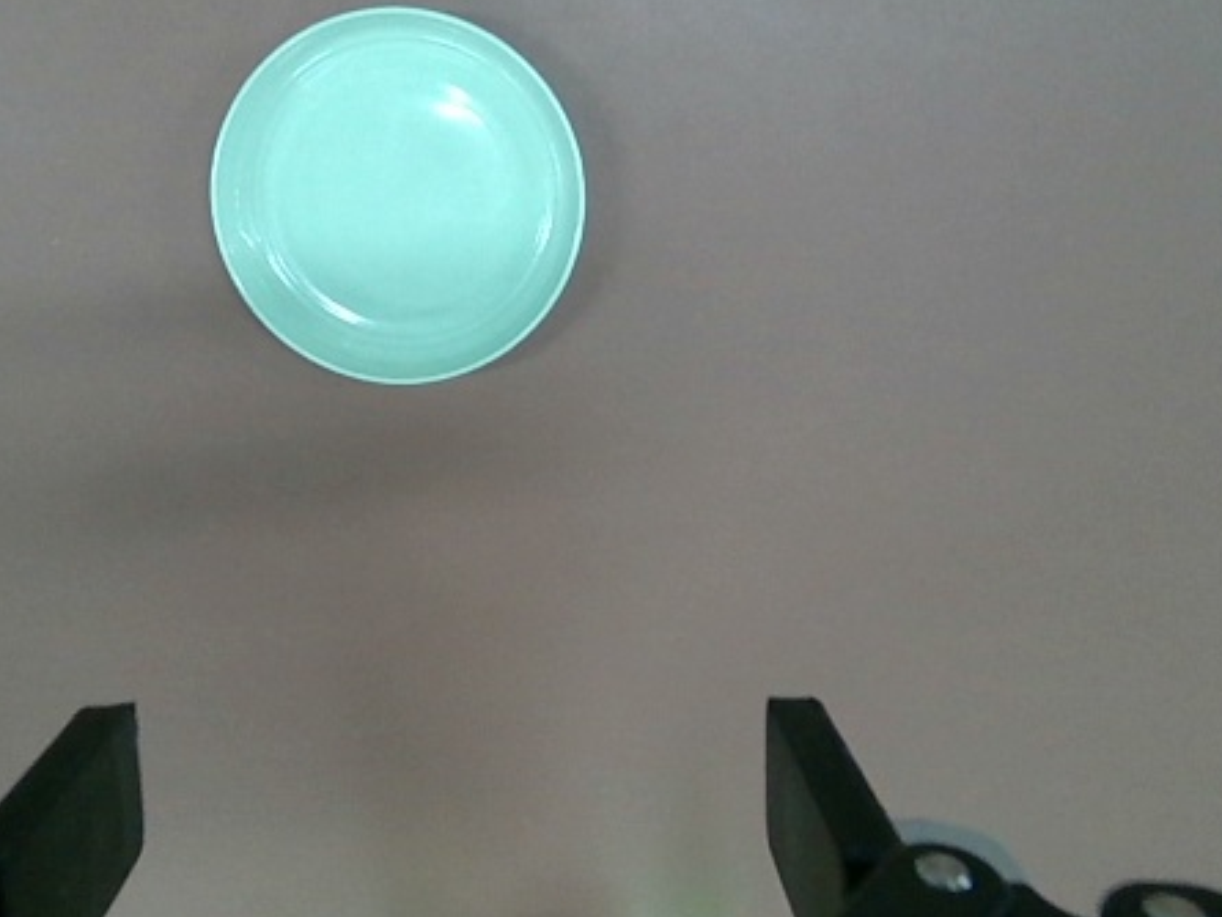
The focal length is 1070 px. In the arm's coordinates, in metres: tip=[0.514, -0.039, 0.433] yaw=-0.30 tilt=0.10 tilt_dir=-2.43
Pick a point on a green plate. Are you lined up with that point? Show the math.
Green plate: pixel (396, 166)
Spot straight below the gripper: (536, 289)
Gap right in the picture ≈ -0.075 m
Gap up in the picture ≈ 0.066 m
Picture right, in the arm's axes = (cos(yaw), sin(yaw)) = (cos(-0.30), sin(-0.30)) = (0.955, -0.296)
Picture up, in the arm's axes = (-sin(yaw), cos(yaw)) = (0.296, 0.955)
Move = gap right × picture right + gap up × picture up = -0.075 × (0.955, -0.296) + 0.066 × (0.296, 0.955) = (-0.052, 0.085) m
Target = tip + move = (0.514, -0.039) + (-0.052, 0.085) = (0.462, 0.046) m
Distance to move = √((-0.052)² + 0.085²) = 0.100 m
Lined up (within 0.02 m)? 0.100 ≥ 0.02, so no
